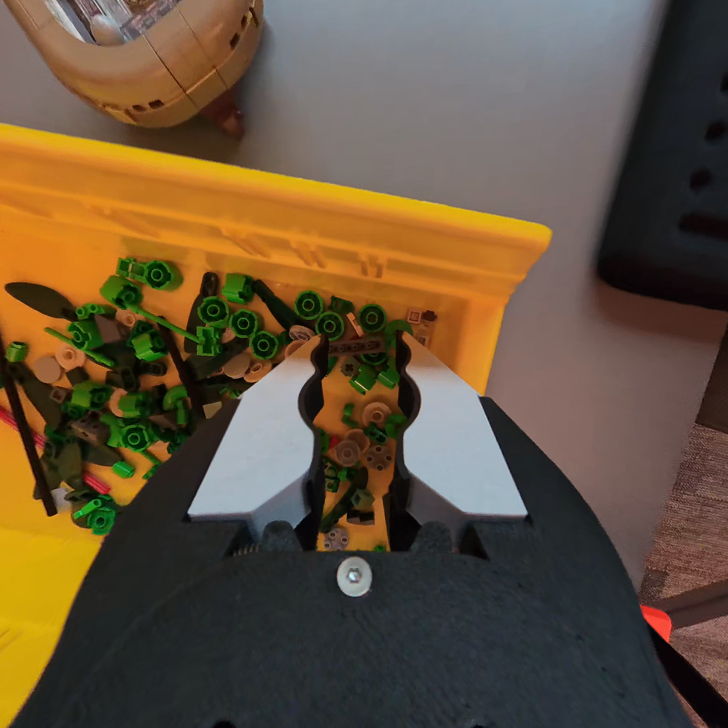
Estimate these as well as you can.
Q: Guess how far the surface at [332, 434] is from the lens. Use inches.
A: ~7.2 inches
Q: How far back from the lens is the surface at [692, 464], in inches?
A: ~35.3 inches
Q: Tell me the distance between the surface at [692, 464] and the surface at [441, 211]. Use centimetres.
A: ~129.6 centimetres
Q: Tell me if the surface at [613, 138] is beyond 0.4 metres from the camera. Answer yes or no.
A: No
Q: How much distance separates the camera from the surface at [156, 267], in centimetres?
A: ~16.8 centimetres
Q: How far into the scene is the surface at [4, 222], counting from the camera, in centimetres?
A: ~15.5 centimetres
